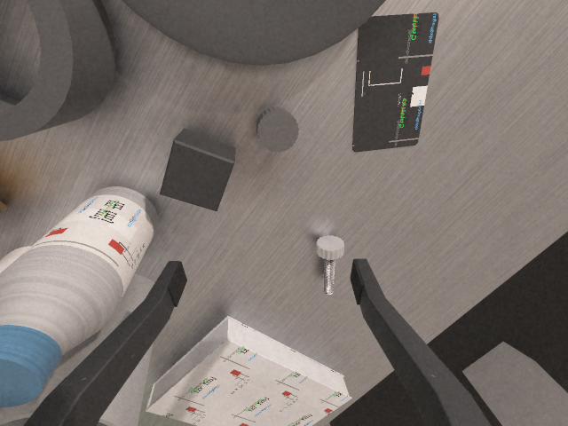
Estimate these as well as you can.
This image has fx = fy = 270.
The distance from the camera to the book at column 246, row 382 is 11 inches.
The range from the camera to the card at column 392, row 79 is 7 inches.
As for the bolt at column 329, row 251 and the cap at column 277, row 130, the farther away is the bolt.
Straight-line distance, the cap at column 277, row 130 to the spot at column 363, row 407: 111 inches.
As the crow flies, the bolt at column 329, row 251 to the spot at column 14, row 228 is 9 inches.
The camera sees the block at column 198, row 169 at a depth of 6 inches.
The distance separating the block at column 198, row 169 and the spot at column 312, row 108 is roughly 4 inches.
